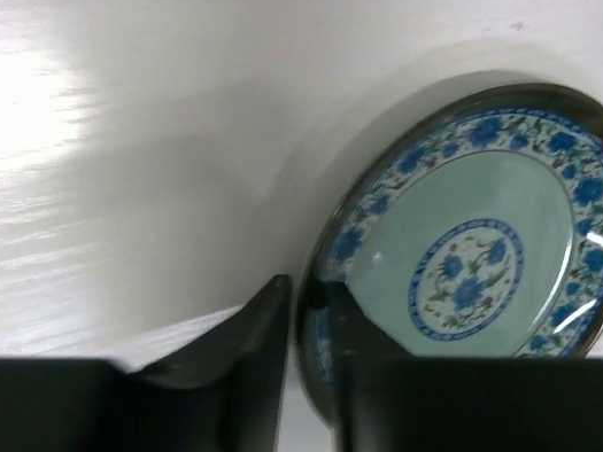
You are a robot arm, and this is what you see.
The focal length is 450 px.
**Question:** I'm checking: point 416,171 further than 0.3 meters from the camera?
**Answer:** no

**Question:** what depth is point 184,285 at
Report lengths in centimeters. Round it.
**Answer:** Roughly 14 centimeters from the viewpoint.

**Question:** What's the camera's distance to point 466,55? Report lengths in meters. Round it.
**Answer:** Its depth is about 0.14 meters.

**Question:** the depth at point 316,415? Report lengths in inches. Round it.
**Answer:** Approximately 7 inches.

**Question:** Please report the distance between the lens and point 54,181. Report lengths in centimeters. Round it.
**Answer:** I'd estimate 12 centimeters.

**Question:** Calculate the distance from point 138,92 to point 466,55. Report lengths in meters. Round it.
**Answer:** Around 0.10 meters.

